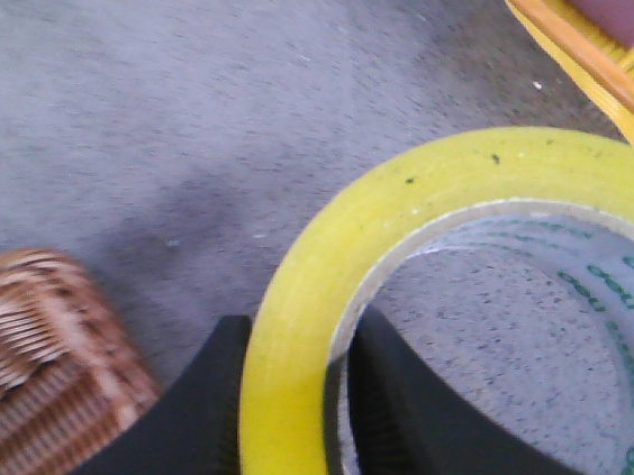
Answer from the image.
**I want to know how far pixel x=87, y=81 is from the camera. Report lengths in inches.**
approximately 14.3 in

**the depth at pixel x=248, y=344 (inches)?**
approximately 4.0 in

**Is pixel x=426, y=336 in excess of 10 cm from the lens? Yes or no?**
yes

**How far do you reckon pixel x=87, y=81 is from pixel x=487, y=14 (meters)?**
approximately 0.261 m

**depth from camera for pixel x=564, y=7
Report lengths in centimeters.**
approximately 31.8 cm

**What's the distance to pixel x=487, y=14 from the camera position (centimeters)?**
approximately 33.2 cm

